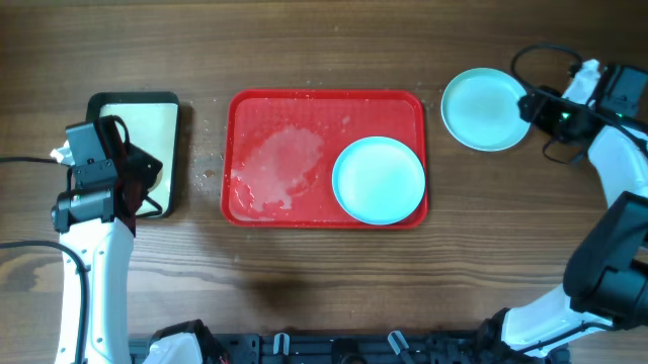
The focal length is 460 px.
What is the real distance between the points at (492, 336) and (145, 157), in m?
0.590
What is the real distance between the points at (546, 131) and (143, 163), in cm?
66.2
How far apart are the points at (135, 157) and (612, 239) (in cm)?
61.6
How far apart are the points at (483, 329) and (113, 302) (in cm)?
53.9
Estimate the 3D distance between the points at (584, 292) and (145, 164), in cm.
59.3
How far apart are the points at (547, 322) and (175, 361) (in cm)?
47.1
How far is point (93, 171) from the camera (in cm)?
56.0
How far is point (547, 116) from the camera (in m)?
0.784
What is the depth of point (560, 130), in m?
0.760
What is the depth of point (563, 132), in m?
0.755
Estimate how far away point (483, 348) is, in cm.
72.5
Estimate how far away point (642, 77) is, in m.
0.650
